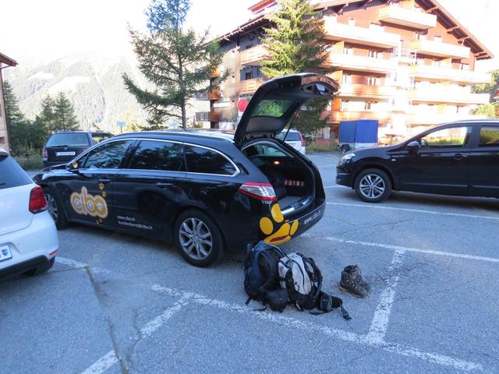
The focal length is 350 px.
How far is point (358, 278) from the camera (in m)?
3.54
